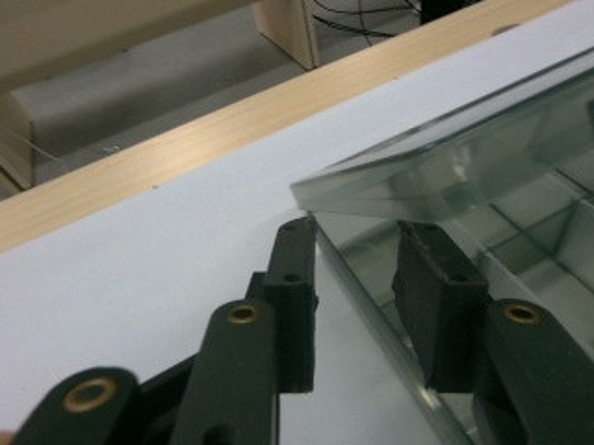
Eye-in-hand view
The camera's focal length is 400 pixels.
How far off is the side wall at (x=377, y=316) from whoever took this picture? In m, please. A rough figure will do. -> Approximately 0.15 metres.
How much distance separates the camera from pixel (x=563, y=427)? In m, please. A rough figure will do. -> Approximately 0.05 metres.
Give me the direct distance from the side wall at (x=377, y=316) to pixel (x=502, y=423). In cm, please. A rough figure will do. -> Approximately 8 centimetres.
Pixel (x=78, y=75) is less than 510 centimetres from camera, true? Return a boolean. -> True
